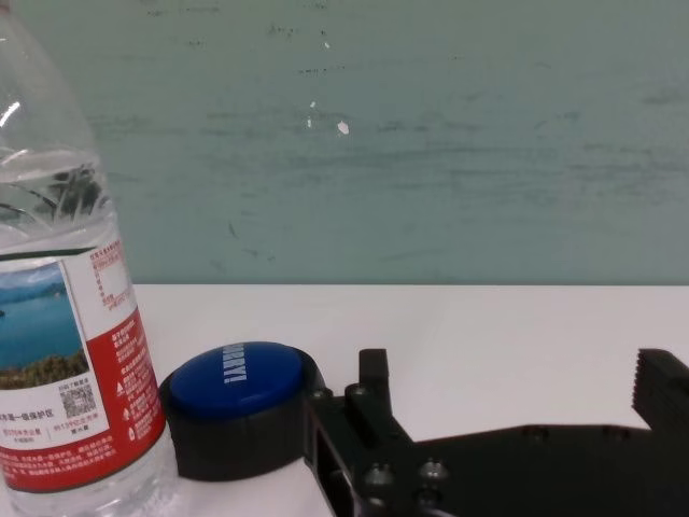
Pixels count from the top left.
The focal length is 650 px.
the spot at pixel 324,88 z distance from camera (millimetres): 479
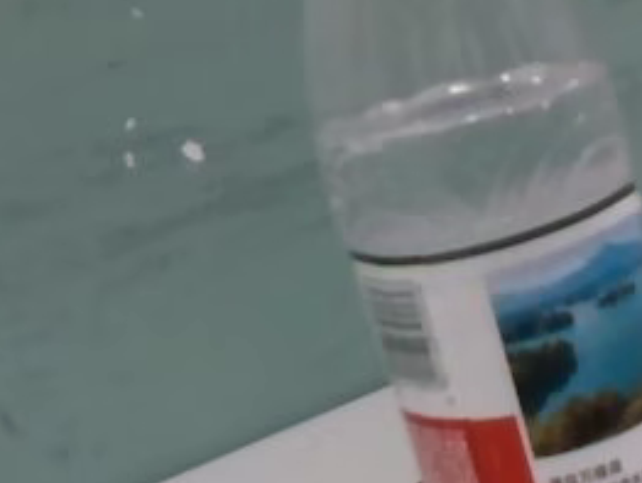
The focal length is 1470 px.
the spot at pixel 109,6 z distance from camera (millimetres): 574
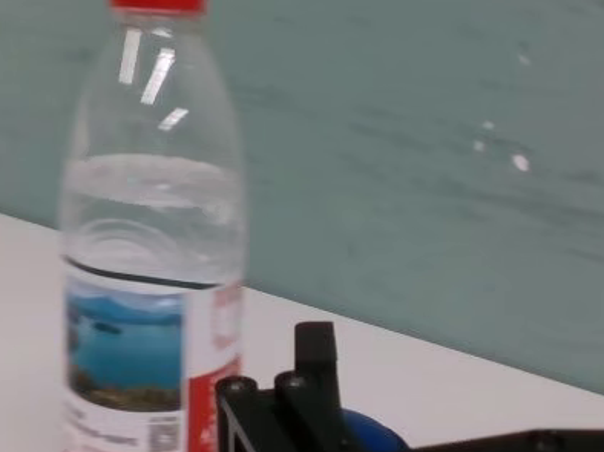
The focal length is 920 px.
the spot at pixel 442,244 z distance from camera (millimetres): 578
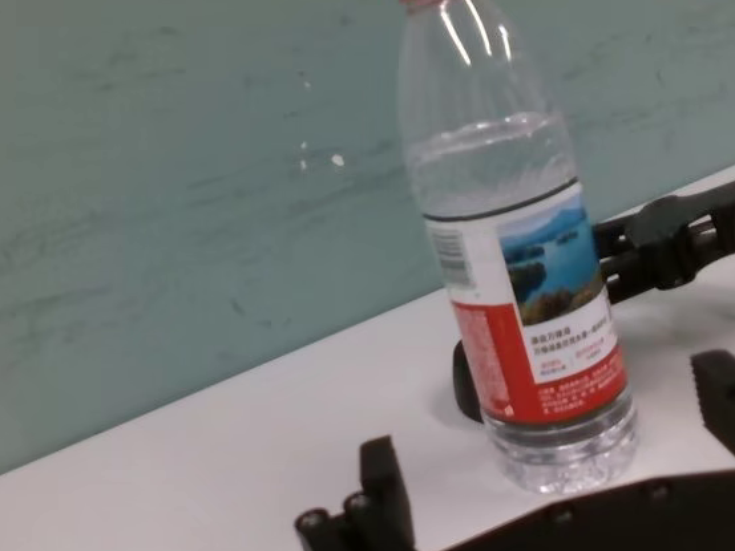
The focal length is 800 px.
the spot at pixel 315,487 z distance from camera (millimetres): 399
